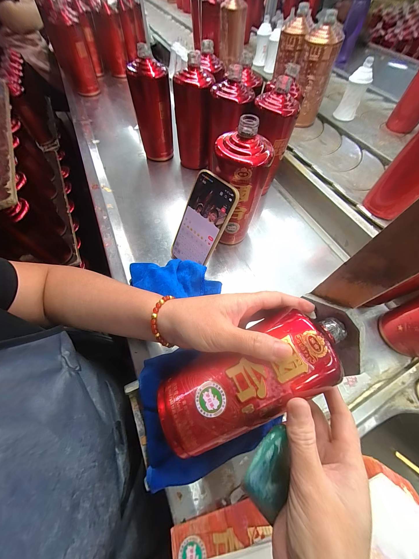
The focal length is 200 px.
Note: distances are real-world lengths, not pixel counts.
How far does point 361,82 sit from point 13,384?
2.749 ft

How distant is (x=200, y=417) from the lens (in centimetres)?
17.4

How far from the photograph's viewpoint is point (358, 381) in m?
0.290

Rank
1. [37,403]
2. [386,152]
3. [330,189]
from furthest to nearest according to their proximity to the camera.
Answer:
[386,152]
[330,189]
[37,403]

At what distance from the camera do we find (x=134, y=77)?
1.276ft

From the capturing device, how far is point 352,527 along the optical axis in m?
0.132

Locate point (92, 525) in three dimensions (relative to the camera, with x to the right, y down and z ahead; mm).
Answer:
(-106, 224, 184)

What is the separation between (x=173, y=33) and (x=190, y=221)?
1.283 m

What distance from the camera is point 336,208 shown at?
1.370ft

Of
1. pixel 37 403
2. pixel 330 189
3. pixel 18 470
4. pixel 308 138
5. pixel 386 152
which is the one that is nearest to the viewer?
pixel 18 470

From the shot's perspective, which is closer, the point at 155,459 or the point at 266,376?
the point at 266,376

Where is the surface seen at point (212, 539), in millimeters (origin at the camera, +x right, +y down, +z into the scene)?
(4, 261, 202)

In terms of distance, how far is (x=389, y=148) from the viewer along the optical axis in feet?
1.585

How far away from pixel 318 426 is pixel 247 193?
0.968 ft

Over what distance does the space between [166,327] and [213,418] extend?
9.1 centimetres

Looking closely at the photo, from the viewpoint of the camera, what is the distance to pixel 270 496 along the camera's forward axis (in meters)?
0.155

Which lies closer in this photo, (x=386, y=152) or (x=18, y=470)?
(x=18, y=470)

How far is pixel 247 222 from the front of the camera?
35.7 cm

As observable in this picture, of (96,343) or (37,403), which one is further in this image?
(96,343)

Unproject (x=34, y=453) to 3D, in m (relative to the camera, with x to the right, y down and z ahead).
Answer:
(-0.143, 0.142, 0.165)

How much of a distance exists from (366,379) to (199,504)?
0.270 m

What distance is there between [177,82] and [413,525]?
727 millimetres

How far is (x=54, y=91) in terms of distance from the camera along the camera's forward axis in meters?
0.898
